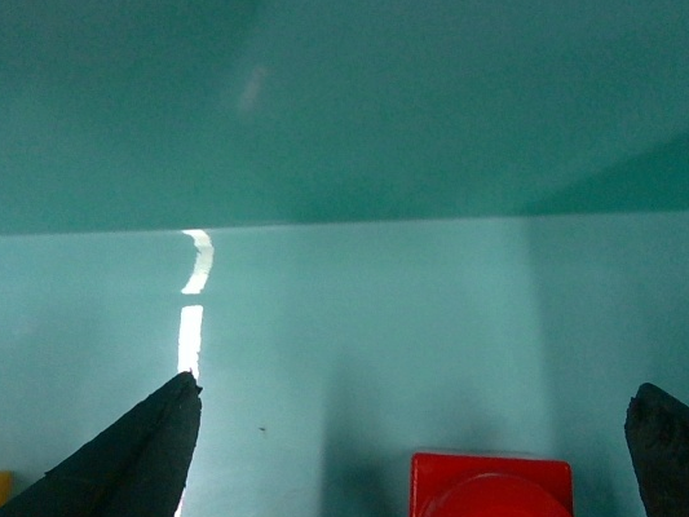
1. What is the true 3D distance from the spot at pixel 21,202 to the spot at pixel 246,455?
About 9.8 centimeters.
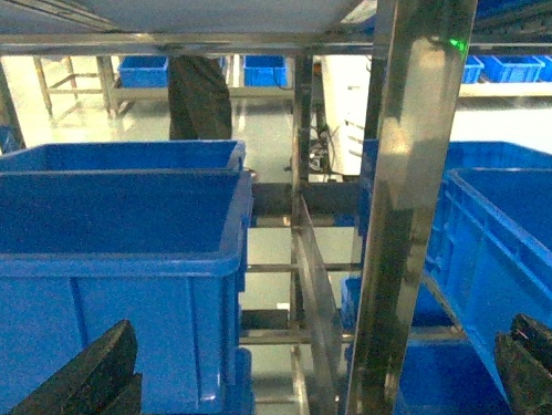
2. What is the true 3D distance from the spot at pixel 181,324 to the spot at pixel 107,401?
About 31.8 centimeters.
